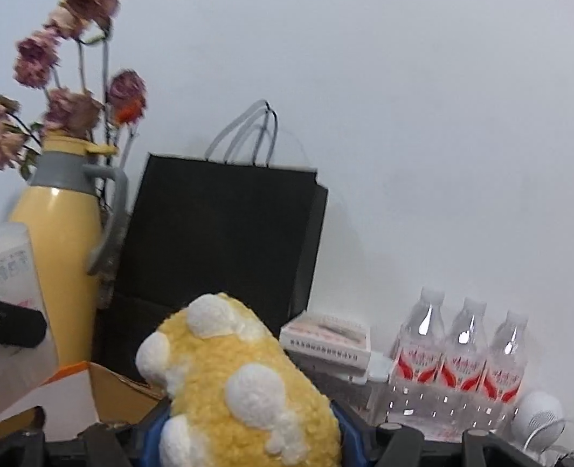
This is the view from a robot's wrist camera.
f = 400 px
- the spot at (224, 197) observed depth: 503 mm
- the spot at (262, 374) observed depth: 107 mm
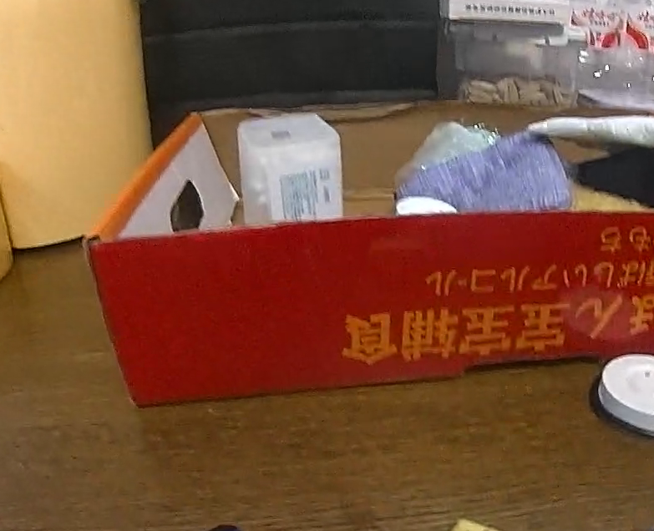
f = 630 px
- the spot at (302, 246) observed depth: 209 mm
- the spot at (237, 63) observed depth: 522 mm
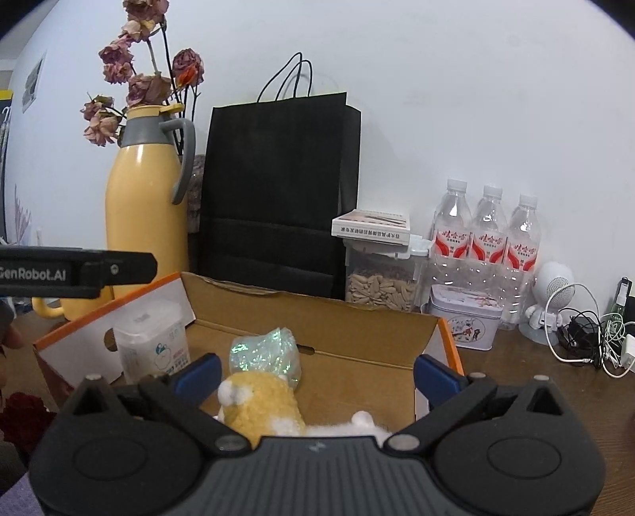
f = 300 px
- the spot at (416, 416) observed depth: 244 mm
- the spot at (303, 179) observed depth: 405 mm
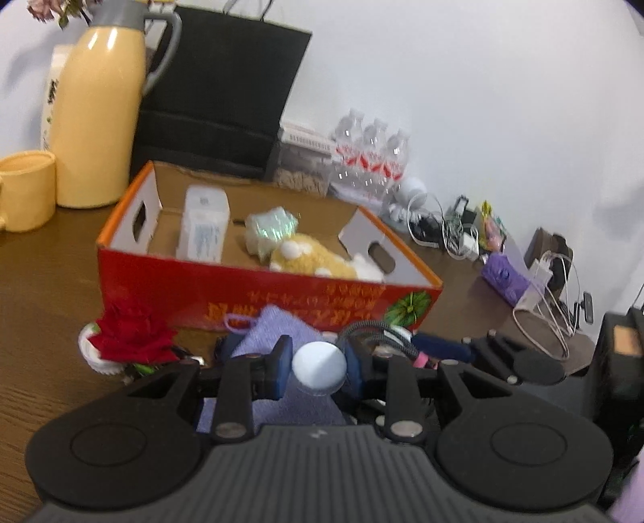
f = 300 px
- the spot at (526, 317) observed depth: 541 mm
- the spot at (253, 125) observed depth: 463 mm
